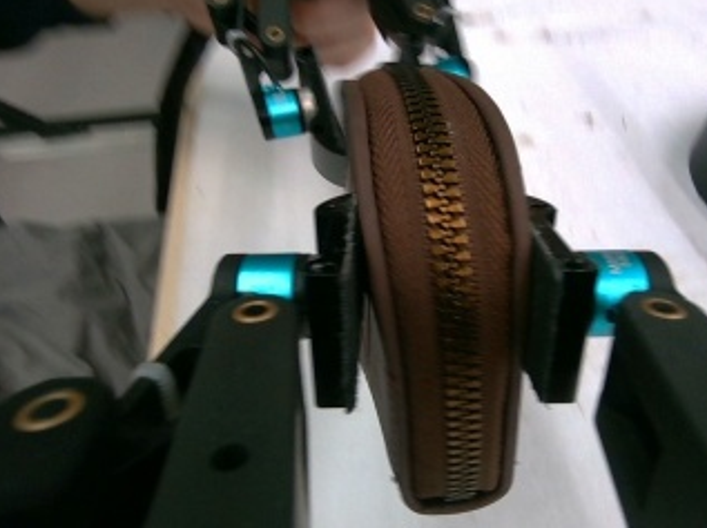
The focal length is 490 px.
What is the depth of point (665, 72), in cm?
35.8
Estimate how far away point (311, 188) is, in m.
0.283
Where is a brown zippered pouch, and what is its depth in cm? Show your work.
Location: (436, 179)
Edges: (368, 292), (524, 281)
Span in the image = sqrt((524 - 368)^2 + (292 - 281)^2) = 156 px
Physical span: about 2.9 cm
Distance = focal length * physical span / span in the image = 490 * 2.9 / 156 = 9.1 cm
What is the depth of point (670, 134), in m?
0.308
